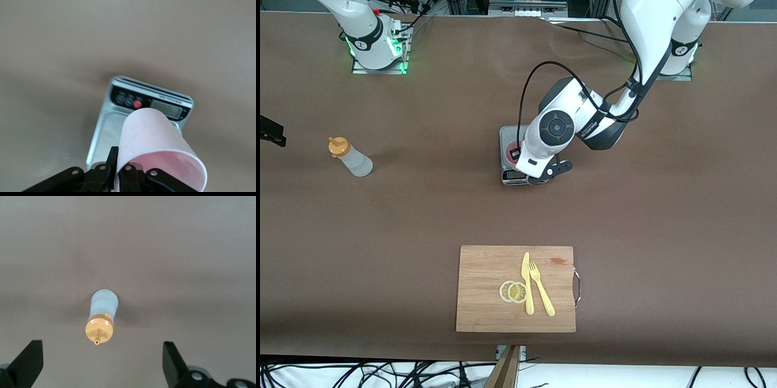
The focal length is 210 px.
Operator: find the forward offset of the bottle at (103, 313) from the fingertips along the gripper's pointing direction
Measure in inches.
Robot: roughly 9.8 in
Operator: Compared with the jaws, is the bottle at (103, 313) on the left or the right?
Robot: left
